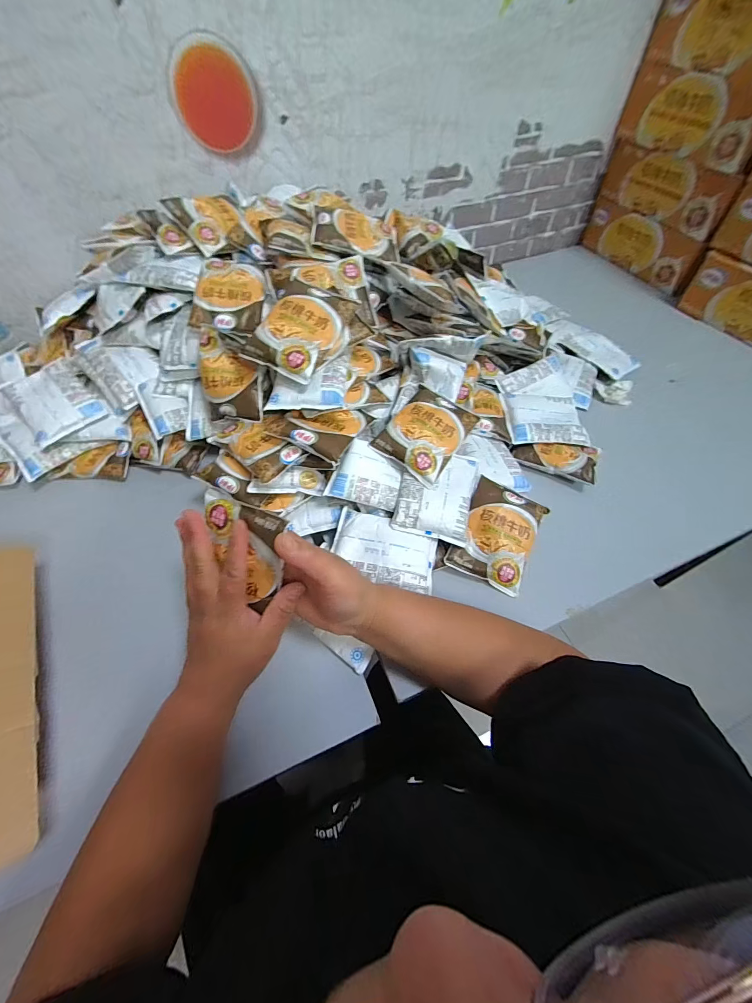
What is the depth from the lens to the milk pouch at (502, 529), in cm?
46.6
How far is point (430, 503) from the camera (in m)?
0.46
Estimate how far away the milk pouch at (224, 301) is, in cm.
51.1
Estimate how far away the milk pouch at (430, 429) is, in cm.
48.2
